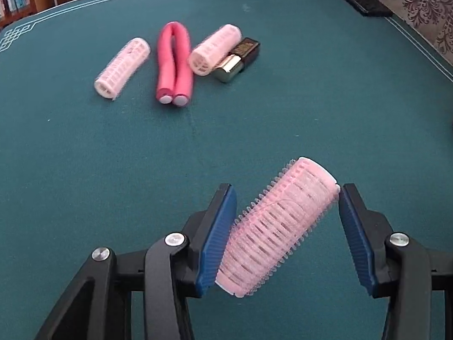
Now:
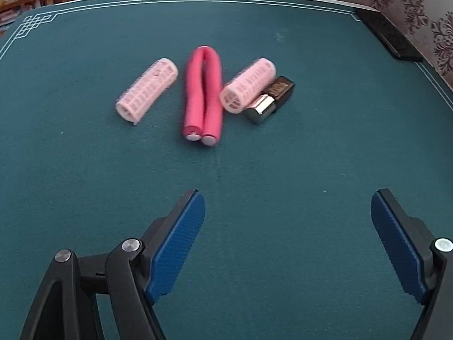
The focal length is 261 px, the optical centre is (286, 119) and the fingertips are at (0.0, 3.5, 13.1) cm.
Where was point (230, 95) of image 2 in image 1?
[198, 60]
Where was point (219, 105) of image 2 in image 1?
[189, 70]
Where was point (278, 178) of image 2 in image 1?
[250, 128]
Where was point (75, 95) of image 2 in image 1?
[58, 86]
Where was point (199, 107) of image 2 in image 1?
[170, 73]
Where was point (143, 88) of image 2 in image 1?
[118, 65]
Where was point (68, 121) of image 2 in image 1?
[53, 109]
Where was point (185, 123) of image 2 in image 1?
[157, 88]
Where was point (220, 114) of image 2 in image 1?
[190, 77]
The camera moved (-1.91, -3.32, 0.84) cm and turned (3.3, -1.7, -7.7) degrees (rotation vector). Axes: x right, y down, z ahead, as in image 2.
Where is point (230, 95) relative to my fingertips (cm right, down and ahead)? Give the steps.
Same point in image 1: (198, 60)
Lens distortion: too large to triangulate
Estimated depth ≈ 23.0 cm
Right of the camera ≈ -5.1 cm
Down from the camera ≈ -2.1 cm
Offset = (right, down, depth) - fingertips = (-5.1, -2.1, 23.0) - (0.0, 3.5, 13.1) = (-5.1, -5.6, 9.9) cm
Would closing now pinch that exact spot? no
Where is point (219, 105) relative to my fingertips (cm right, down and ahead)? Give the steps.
Same point in image 1: (189, 70)
Lens distortion: too large to triangulate
Estimated depth ≈ 23.4 cm
Right of the camera ≈ -6.2 cm
Down from the camera ≈ -1.3 cm
Offset = (right, down, depth) - fingertips = (-6.2, -1.3, 23.4) - (0.0, 3.5, 13.1) = (-6.2, -4.8, 10.3) cm
Would closing now pinch that exact spot? no
